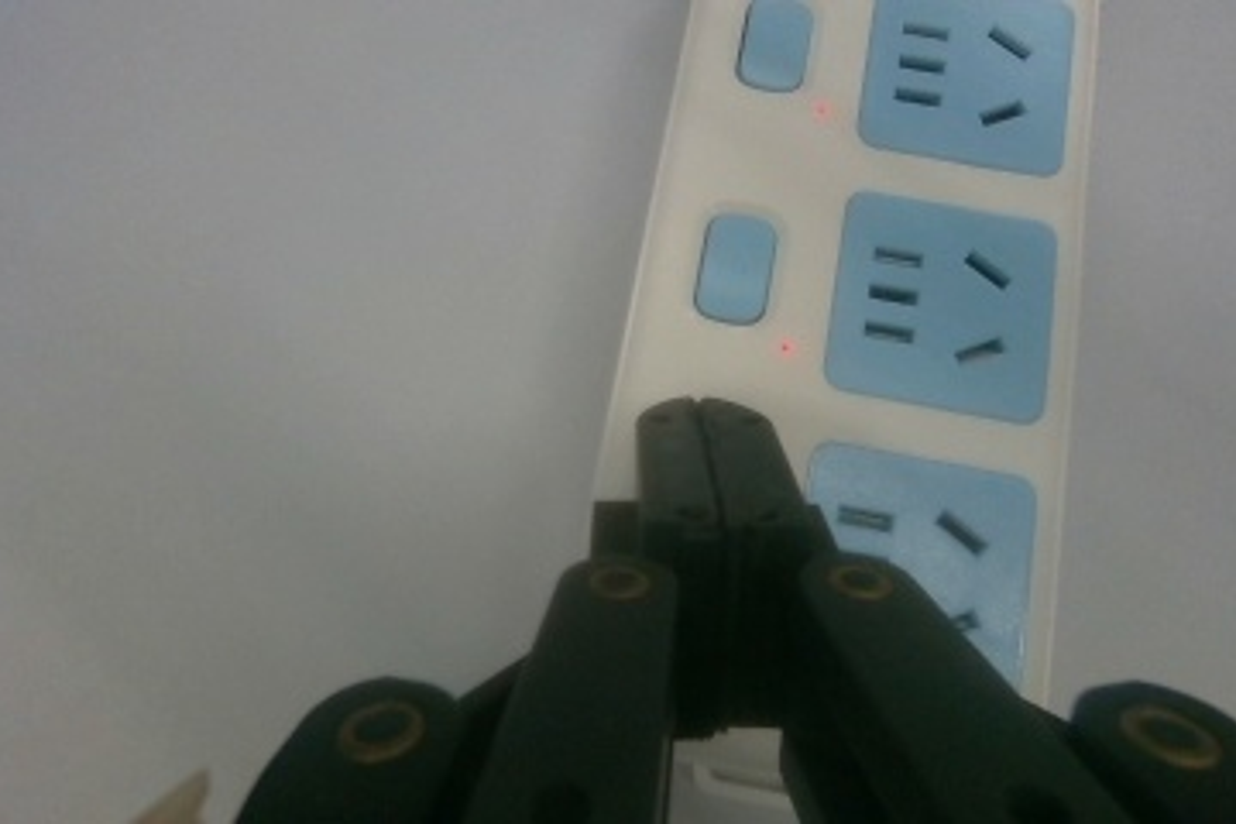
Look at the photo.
- Measure how far the small blue switch near (739, 245) and the power strip near (856, 300) are from each other.
- Approximately 0.021 m.
- I'm curious how wide the small blue switch near (739, 245) is.
- Approximately 0.012 m.
- What's the distance to the power strip from the camera position?
- Approximately 0.120 m.
- From this vantage point, how far off is the small blue switch near (739, 245)?
- Approximately 0.123 m.
